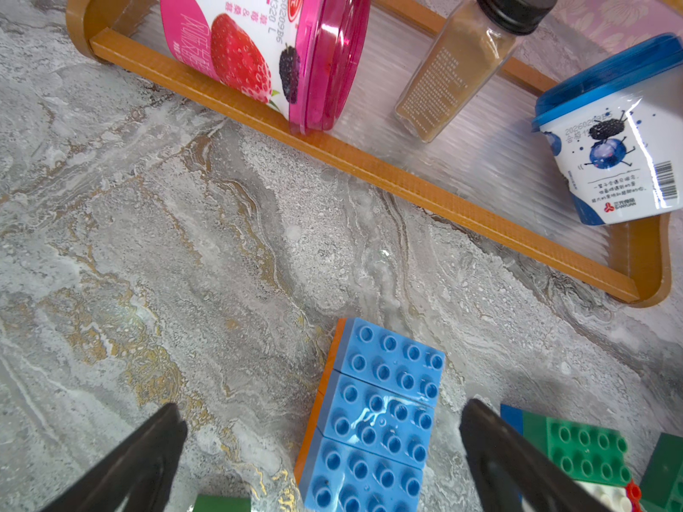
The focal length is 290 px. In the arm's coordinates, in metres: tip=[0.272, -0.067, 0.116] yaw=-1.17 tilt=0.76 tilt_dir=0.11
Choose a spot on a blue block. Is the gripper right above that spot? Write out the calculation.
Blue block: at (382, 358)
Where the gripper would land: (283, 372)
Error right in the picture: about 0.054 m
Error up in the picture: about 0.011 m
Picture right, in the arm's axes = (cos(yaw), sin(yaw)) = (cos(-1.17), sin(-1.17)) = (0.390, -0.921)
Picture up, in the arm's axes = (-sin(yaw), cos(yaw)) = (0.921, 0.390)
Move = error right * picture right + error up * picture up = 0.054 * (0.390, -0.921) + 0.011 * (0.921, 0.390) = (0.031, -0.045) m
Target = tip + move = (0.272, -0.067) + (0.031, -0.045) = (0.303, -0.112) m
Distance to move = sqrt(0.031^2 + (-0.045)^2) = 0.055 m
Lined up (within 0.02 m)? 0.055 >= 0.02, so no
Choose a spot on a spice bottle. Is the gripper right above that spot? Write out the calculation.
Spice bottle: at (478, 38)
Where the gripper would land: (283, 372)
Error right in the picture: about 0.094 m
Error up in the picture: about 0.178 m
Picture right, in the arm's axes = (cos(yaw), sin(yaw)) = (cos(-1.17), sin(-1.17)) = (0.390, -0.921)
Picture up, in the arm's axes = (-sin(yaw), cos(yaw)) = (0.921, 0.390)
Move = error right * picture right + error up * picture up = 0.094 * (0.390, -0.921) + 0.178 * (0.921, 0.390) = (0.201, -0.017) m
Target = tip + move = (0.272, -0.067) + (0.201, -0.017) = (0.473, -0.084) m
Distance to move = sqrt(0.201^2 + (-0.017)^2) = 0.202 m
Lined up (within 0.02 m)? 0.202 >= 0.02, so no
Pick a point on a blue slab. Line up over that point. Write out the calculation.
Blue slab: at (370, 418)
Where the gripper would land: (283, 372)
Error right in the picture: about 0.046 m
Error up in the picture: about -0.020 m
Picture right, in the arm's axes = (cos(yaw), sin(yaw)) = (cos(-1.17), sin(-1.17)) = (0.390, -0.921)
Picture up, in the arm's axes = (-sin(yaw), cos(yaw)) = (0.921, 0.390)
Move = error right * picture right + error up * picture up = 0.046 * (0.390, -0.921) + (-0.020) * (0.921, 0.390) = (0.000, -0.050) m
Target = tip + move = (0.272, -0.067) + (0.000, -0.050) = (0.272, -0.117) m
Distance to move = sqrt(0.000^2 + (-0.050)^2) = 0.050 m
Already lined up (within 0.02 m)? 0.050 >= 0.02, so no
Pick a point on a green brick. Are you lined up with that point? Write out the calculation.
Green brick: at (587, 449)
Where the gripper would land: (283, 372)
Error right in the picture: about 0.197 m
Error up in the picture: about -0.047 m
Picture right, in the arm's axes = (cos(yaw), sin(yaw)) = (cos(-1.17), sin(-1.17)) = (0.390, -0.921)
Picture up, in the arm's axes = (-sin(yaw), cos(yaw)) = (0.921, 0.390)
Move = error right * picture right + error up * picture up = 0.197 * (0.390, -0.921) + (-0.047) * (0.921, 0.390) = (0.034, -0.200) m
Target = tip + move = (0.272, -0.067) + (0.034, -0.200) = (0.306, -0.267) m
Distance to move = sqrt(0.034^2 + (-0.200)^2) = 0.203 m
Lined up (within 0.02 m)? 0.203 >= 0.02, so no
